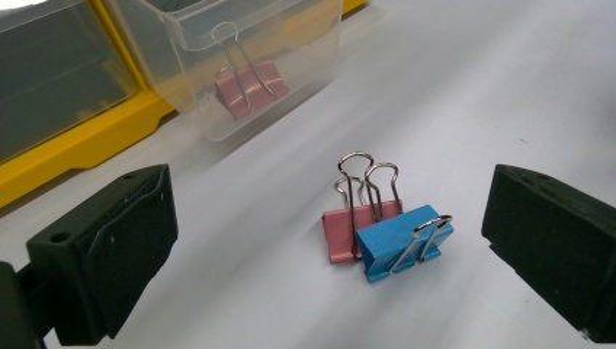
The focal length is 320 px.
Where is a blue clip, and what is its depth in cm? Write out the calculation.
Location: (398, 245)
Opposite edges: (363, 257), (448, 223)
Span in pixels = sqrt((448 - 363)^2 + (257 - 223)^2) = 92 px
True span ≈ 4.3 cm
Distance = focal length * true span / span in pixels = 320 * 4.3 / 92 = 15.0 cm
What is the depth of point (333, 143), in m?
0.220
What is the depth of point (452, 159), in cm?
20.8
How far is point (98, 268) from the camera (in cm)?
6.2
